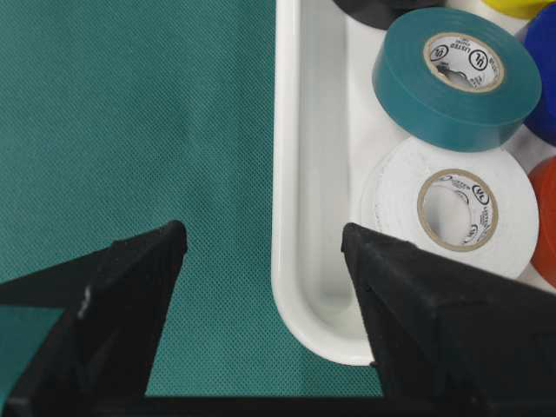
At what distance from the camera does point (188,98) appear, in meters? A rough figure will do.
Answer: 0.26m
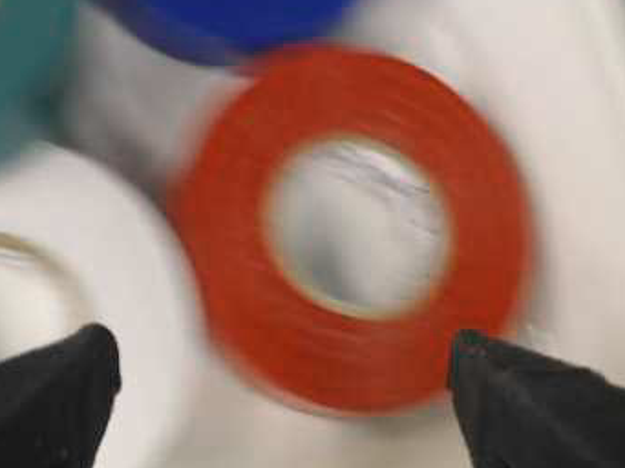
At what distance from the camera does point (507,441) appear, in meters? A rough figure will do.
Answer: 0.13m
